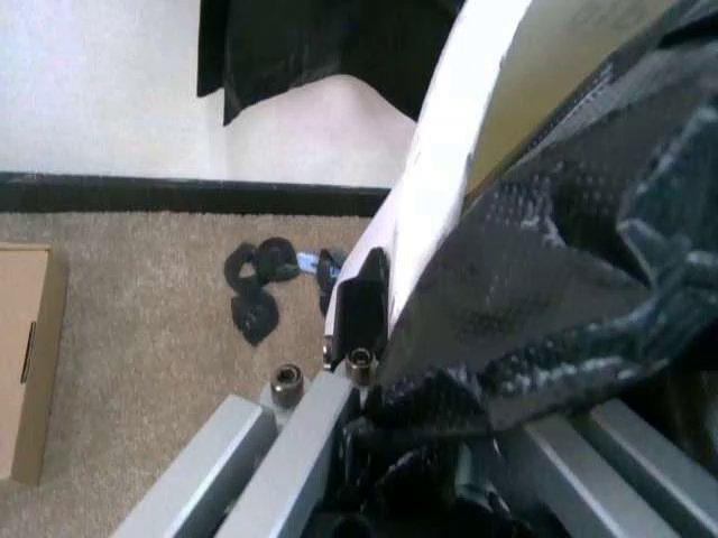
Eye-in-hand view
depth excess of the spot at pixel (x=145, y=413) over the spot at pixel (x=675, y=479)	0.363 m
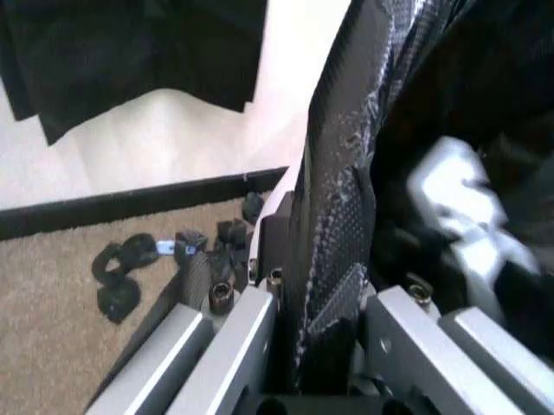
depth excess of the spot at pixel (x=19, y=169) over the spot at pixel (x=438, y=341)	0.360 m
